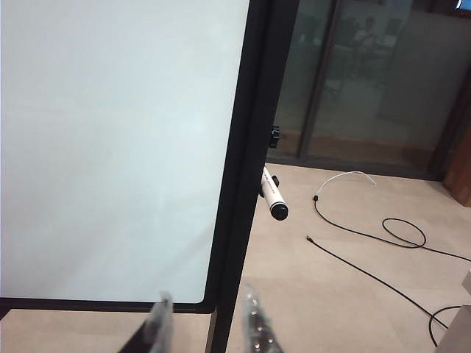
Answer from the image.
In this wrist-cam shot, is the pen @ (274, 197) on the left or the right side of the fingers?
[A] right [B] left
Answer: A
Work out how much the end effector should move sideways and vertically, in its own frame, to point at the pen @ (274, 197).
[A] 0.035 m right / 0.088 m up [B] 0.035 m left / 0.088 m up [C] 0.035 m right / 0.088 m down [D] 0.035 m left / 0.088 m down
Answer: C
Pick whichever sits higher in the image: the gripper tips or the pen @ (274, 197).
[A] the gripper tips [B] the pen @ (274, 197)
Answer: B
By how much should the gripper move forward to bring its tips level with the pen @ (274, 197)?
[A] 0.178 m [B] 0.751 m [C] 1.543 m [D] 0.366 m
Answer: A
